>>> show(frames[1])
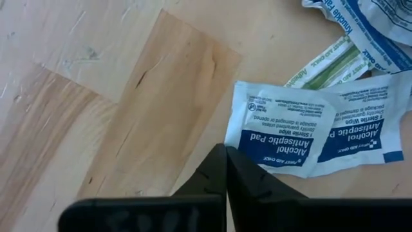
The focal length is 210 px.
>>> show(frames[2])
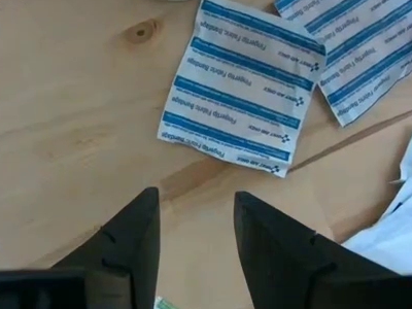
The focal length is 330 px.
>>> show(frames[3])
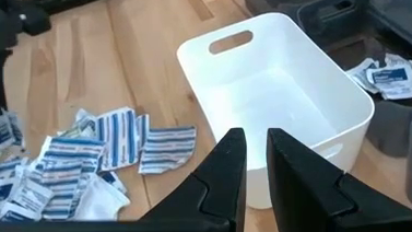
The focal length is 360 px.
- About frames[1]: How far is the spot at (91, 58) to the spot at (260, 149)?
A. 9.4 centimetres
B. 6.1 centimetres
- A.
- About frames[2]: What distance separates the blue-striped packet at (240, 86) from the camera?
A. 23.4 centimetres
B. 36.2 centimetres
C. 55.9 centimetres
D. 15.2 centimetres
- D.
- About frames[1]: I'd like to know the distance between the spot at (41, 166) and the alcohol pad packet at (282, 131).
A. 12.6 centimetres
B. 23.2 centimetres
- A.
